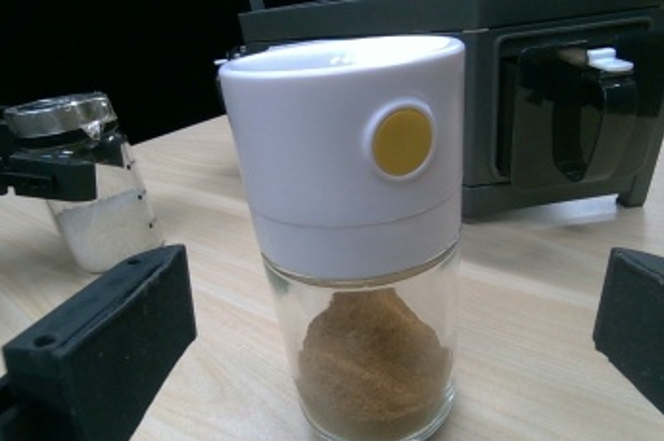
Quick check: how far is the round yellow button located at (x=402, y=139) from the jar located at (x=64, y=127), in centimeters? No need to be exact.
approximately 24 cm
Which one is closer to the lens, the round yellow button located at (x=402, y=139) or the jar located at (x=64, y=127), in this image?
the round yellow button
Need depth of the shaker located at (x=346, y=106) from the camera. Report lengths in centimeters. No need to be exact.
approximately 8 cm
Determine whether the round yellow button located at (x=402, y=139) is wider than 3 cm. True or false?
false
